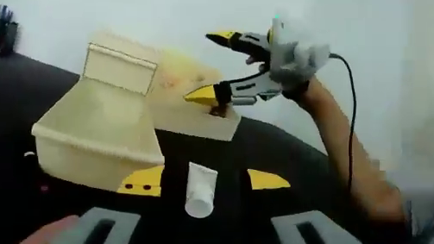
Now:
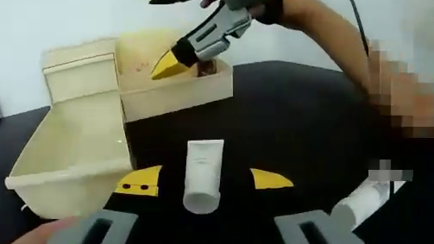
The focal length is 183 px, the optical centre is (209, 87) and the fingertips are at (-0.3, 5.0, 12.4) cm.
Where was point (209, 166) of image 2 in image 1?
[209, 183]
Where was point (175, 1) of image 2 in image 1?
[227, 46]
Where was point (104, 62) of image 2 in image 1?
[146, 68]
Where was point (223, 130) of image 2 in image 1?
[217, 164]
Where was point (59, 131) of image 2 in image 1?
[84, 103]
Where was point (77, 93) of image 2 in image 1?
[108, 79]
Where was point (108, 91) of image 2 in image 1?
[135, 92]
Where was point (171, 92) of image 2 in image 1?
[183, 117]
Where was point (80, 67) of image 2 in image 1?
[124, 61]
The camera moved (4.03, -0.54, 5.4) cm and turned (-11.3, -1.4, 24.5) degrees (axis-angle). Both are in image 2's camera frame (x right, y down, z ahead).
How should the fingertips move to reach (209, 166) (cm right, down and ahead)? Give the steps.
In image 1: (209, 183)
Lens distortion: too large to triangulate
Depth by eye ≈ 14.3 cm
Right of the camera ≈ 0.0 cm
Down from the camera ≈ 6.6 cm
From the fingertips = (right, down, depth) - fingertips = (0.0, 6.6, 14.3) - (-0.3, 5.0, 12.4) = (0.3, 1.6, 1.9) cm
Is that point where the fingertips would close? no
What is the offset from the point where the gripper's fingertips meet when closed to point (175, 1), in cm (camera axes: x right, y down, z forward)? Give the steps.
In image 1: (227, 46)
Lens distortion: too large to triangulate
Depth by eye ≈ 24.6 cm
Right of the camera ≈ -5.1 cm
Down from the camera ≈ -12.7 cm
From the fingertips = (right, down, depth) - fingertips = (-5.1, -12.7, 24.6) - (-0.3, 5.0, 12.4) = (-4.8, -17.7, 12.2) cm
Is that point where the fingertips would close? no
